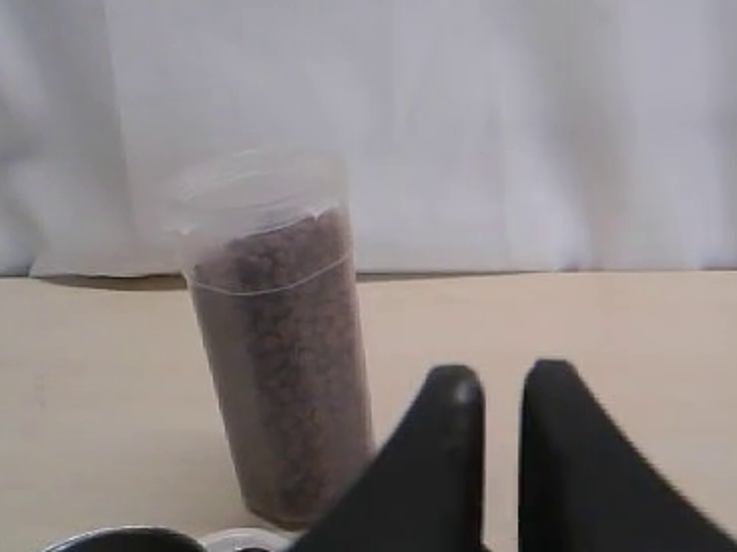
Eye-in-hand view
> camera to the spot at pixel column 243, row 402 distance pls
481 millimetres
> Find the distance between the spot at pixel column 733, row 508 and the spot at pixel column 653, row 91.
304 millimetres
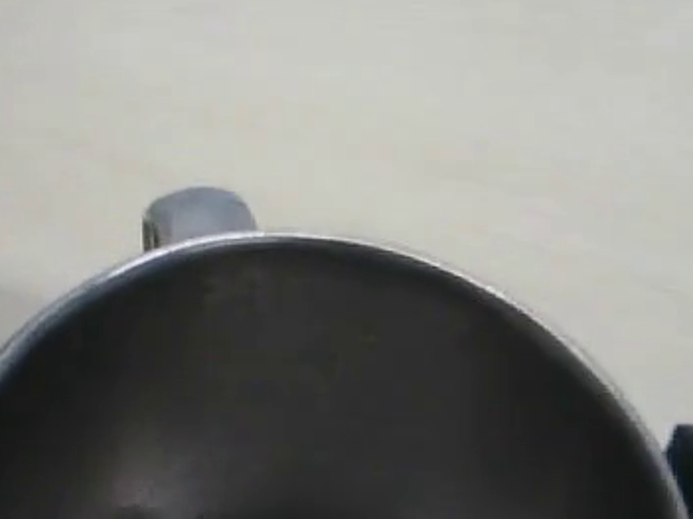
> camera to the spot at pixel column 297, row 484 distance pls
141 millimetres
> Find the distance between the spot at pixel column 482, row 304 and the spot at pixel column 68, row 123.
193 millimetres
